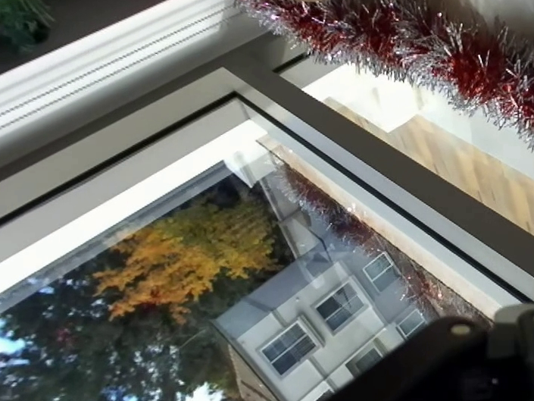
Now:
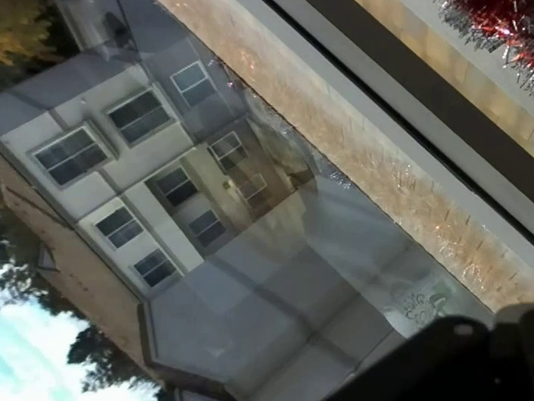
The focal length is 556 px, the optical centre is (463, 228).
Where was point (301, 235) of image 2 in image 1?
out of view
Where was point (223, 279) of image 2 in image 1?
out of view
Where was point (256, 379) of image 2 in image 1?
out of view
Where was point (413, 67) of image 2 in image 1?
out of view
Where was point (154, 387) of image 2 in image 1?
out of view
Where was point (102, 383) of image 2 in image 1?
out of view
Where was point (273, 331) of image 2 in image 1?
out of view
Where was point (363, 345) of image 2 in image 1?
out of view
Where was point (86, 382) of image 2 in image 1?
out of view
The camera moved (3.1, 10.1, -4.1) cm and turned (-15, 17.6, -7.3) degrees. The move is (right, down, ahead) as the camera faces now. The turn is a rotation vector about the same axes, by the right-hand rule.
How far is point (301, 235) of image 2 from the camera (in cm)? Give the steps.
Match in image 1: out of view, so can't triangulate
Depth ≈ 425.8 cm
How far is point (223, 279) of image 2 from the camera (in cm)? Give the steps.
Match in image 1: out of view, so can't triangulate
Depth ≈ 397.3 cm
